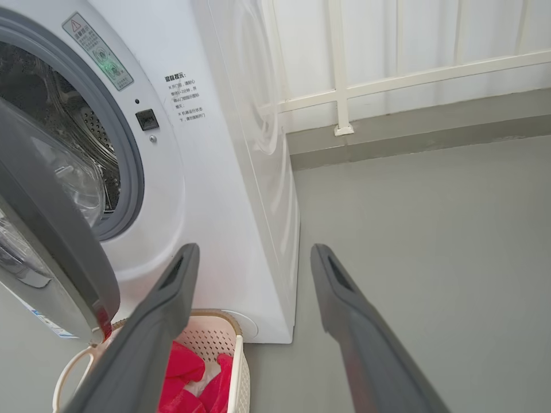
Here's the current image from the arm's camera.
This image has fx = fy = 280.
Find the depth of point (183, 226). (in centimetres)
Maybe 38.0cm.
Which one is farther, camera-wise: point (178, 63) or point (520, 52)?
Point (520, 52) is further.
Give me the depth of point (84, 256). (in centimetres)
Depth: 20.9cm.
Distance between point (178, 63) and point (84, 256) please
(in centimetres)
They're about 19.6cm apart.
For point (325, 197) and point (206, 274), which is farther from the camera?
I'd go with point (325, 197).
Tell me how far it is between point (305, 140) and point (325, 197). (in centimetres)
They're about 30.2cm apart.
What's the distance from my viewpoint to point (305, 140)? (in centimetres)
Roughly 114.8cm.
